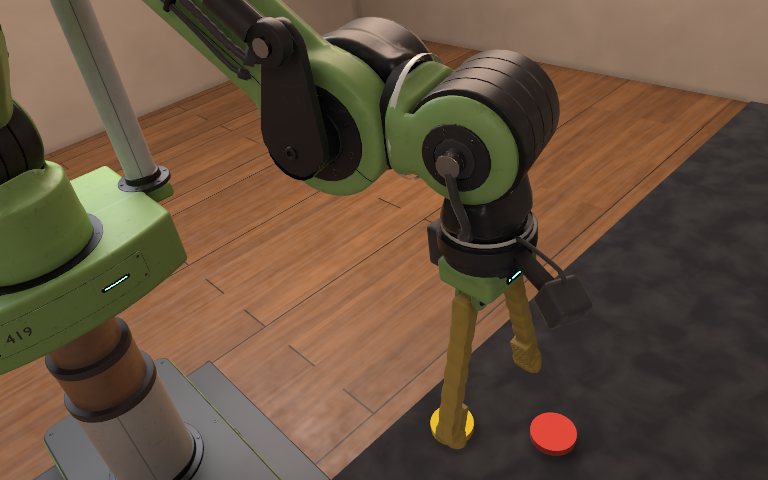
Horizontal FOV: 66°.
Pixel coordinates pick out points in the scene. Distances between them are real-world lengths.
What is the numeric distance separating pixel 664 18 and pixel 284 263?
7.063 feet

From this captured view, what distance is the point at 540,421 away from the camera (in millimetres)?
589

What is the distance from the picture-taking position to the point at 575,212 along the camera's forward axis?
2.207 meters

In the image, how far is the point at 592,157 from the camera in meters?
2.511

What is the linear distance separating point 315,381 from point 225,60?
1.422 metres

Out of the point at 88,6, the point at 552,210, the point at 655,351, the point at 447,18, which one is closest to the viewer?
the point at 655,351

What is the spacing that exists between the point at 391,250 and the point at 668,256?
1428mm

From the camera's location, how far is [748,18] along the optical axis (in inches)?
100.93

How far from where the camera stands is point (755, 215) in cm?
82.1

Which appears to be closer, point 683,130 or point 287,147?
point 287,147

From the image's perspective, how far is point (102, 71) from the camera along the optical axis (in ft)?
2.949

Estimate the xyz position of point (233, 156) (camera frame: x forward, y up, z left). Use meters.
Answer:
(2.952, 0.418, 0.753)

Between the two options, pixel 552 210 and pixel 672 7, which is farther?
pixel 672 7

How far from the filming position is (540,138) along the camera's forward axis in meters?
0.344

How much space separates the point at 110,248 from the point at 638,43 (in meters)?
2.869

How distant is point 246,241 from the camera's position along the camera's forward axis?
7.631 ft

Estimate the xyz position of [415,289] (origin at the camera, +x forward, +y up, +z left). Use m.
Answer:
(1.969, -0.165, -0.105)

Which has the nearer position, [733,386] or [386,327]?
[733,386]

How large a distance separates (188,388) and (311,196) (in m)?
1.260

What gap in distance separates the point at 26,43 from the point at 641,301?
3315 millimetres

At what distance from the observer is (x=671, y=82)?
2.943m

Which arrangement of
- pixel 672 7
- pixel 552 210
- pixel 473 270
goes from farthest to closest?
pixel 672 7
pixel 552 210
pixel 473 270

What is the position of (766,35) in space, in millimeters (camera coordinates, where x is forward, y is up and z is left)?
(2546, 882, -1650)
